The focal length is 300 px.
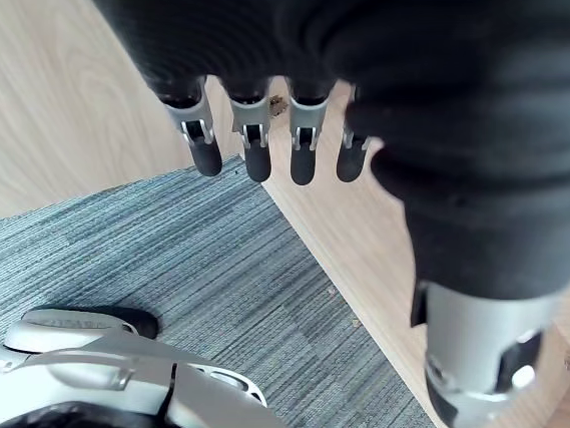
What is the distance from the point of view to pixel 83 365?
0.091 m

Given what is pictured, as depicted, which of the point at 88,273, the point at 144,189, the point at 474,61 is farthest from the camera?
the point at 144,189

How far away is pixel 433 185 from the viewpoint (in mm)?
48

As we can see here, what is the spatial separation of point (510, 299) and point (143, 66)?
0.093m

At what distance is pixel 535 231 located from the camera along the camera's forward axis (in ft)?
0.139

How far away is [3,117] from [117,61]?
12.8 centimetres

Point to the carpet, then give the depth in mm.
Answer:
(212, 274), 579 mm

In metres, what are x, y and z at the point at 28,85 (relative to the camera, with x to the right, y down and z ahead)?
(-0.238, -0.118, 0.296)

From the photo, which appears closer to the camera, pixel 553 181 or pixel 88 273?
pixel 553 181

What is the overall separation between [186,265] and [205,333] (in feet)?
0.427

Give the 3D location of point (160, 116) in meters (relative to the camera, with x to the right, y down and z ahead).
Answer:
(-0.164, -0.128, 0.418)

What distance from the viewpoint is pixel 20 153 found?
0.372 metres

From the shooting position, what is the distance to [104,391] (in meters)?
0.087

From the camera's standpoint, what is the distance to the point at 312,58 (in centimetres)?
6.2

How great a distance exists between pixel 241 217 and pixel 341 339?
32.0 cm

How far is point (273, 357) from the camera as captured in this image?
0.556 m

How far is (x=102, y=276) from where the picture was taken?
1.753 ft

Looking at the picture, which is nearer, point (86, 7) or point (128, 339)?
point (128, 339)
